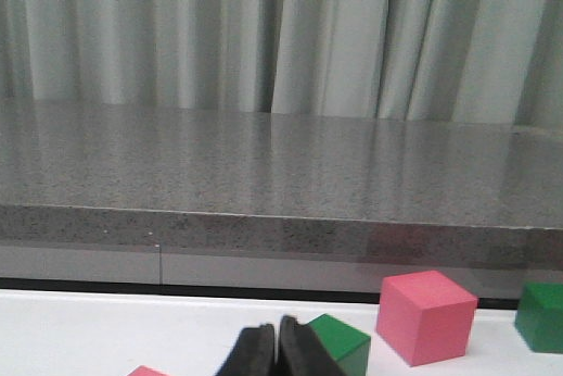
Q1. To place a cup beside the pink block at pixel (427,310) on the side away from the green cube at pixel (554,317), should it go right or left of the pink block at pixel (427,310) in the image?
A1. Left.

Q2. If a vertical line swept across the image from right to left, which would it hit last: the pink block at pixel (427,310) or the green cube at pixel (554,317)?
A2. The pink block.

